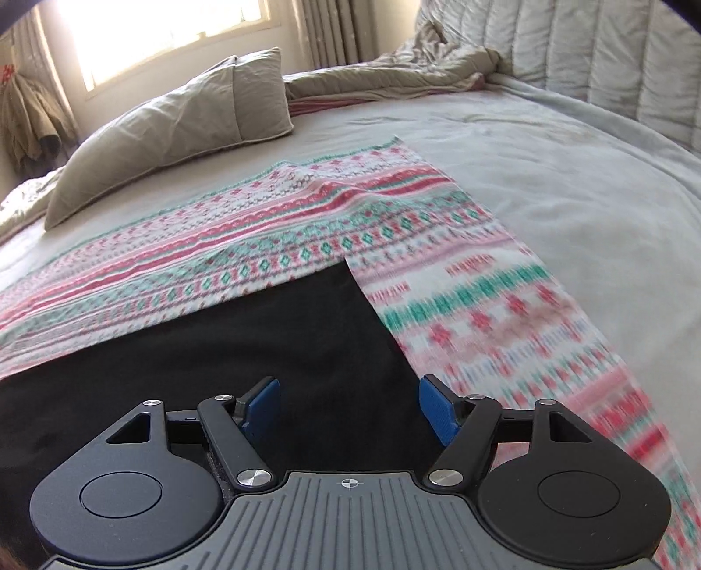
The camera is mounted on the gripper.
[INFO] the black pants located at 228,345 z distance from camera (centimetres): 20.1
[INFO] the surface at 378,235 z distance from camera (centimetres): 26.4
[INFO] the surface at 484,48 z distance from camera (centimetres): 67.2
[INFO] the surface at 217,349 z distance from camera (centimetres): 19.9
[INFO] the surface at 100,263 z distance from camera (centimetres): 32.3
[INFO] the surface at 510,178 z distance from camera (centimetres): 32.1
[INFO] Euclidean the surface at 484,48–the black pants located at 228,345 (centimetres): 101.8
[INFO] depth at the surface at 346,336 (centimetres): 19.4
